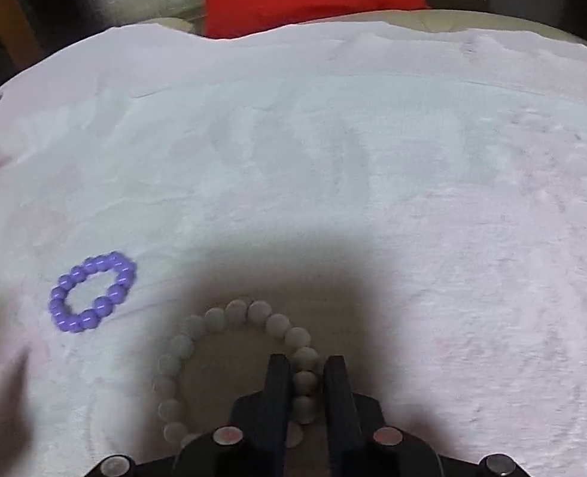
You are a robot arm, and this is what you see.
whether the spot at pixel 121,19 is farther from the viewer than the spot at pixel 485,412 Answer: yes
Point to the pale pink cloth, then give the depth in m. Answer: 476,207, 0.163 metres
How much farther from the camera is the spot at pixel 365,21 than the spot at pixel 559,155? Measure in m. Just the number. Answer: 0.280
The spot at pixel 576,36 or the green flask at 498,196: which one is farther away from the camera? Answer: green flask not visible
